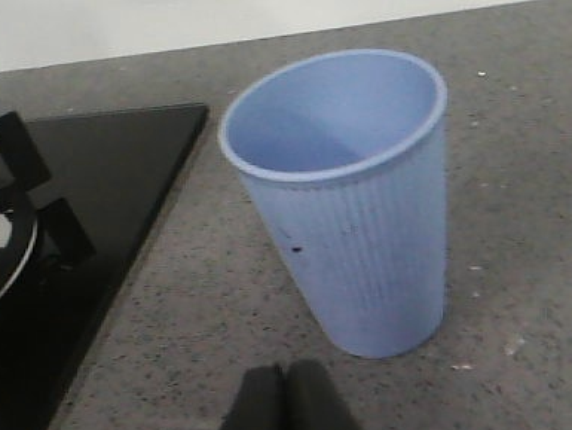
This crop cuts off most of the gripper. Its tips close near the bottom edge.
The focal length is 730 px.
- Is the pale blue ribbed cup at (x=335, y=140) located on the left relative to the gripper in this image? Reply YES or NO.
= NO
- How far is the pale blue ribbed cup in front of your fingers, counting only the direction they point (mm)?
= 200
